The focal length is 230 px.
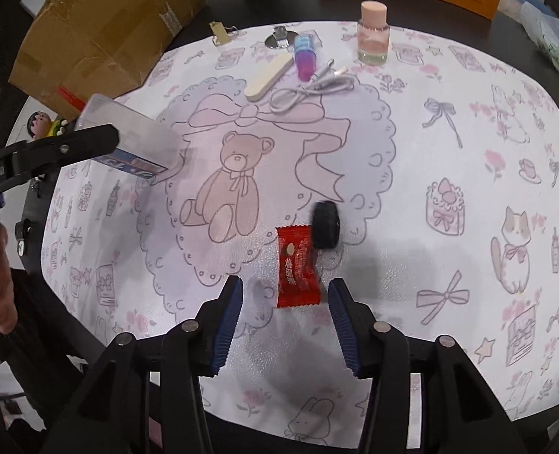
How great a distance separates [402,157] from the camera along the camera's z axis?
0.14m

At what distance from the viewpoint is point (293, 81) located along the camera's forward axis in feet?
0.56

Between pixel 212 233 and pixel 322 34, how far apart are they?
0.753ft

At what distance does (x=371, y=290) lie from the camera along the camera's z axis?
0.12 m

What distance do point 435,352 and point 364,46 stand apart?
8.42 inches

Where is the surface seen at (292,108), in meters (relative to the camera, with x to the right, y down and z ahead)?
(0.010, -0.093, 0.163)

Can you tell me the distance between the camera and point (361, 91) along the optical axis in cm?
15.2

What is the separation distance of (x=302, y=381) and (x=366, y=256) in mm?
89

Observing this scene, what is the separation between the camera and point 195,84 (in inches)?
7.91

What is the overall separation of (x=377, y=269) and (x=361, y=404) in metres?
0.09

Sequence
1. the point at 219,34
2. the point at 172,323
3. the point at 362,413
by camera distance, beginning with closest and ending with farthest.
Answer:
the point at 362,413
the point at 172,323
the point at 219,34

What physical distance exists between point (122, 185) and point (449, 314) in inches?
11.91

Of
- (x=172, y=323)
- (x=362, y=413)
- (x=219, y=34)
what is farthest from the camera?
(x=219, y=34)

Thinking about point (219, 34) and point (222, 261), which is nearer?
point (222, 261)

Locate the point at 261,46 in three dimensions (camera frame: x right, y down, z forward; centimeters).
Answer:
(-2.1, -19.6, 19.2)

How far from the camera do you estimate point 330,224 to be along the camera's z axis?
120 mm

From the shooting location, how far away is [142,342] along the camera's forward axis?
0.07 meters

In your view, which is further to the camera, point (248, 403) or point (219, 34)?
point (219, 34)

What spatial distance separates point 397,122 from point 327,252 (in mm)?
109

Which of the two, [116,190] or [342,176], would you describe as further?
[116,190]

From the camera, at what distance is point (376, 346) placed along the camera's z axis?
0.225ft

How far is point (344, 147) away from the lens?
0.15 meters

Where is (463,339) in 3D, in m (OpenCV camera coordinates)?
(0.120, 0.075, 0.100)
